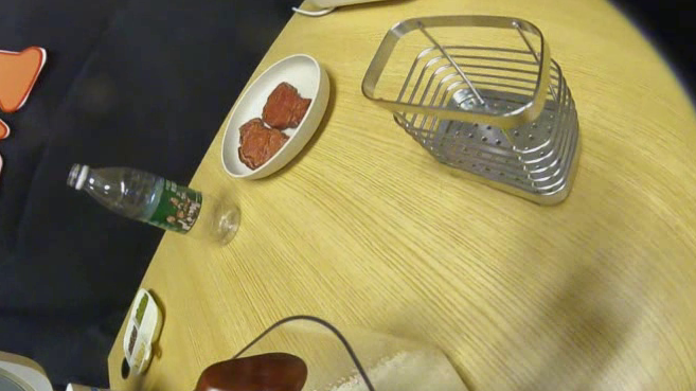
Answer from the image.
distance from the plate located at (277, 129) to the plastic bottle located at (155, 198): 18.1 cm
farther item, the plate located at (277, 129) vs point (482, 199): the plate located at (277, 129)
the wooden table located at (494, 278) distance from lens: 20.2 cm
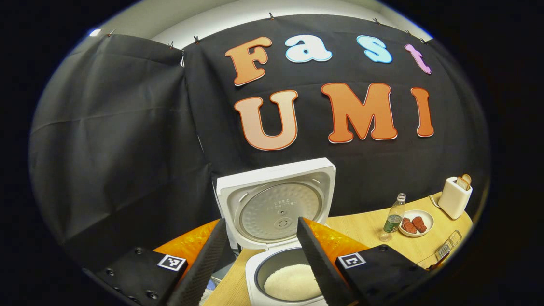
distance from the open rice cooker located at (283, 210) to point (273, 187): 7.3 cm
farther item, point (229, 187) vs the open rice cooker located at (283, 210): the open rice cooker located at (283, 210)
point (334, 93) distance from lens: 62.0 cm
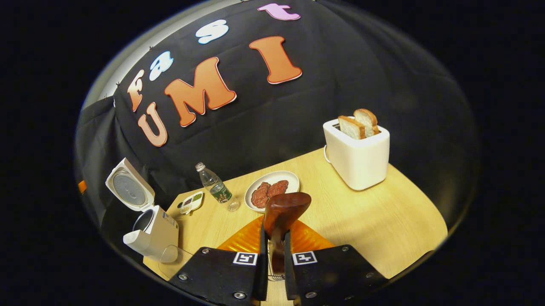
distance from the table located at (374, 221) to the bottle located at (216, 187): 45.9 cm
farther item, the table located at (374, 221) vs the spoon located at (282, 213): the table
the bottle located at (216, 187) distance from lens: 40.8 cm
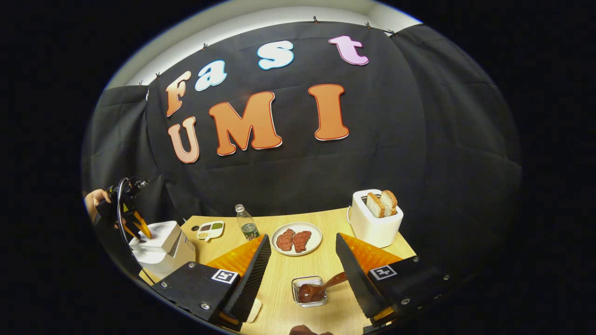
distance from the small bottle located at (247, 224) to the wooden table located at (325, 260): 30.9 cm
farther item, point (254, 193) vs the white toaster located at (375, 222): point (254, 193)
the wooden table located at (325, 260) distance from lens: 40.9 cm
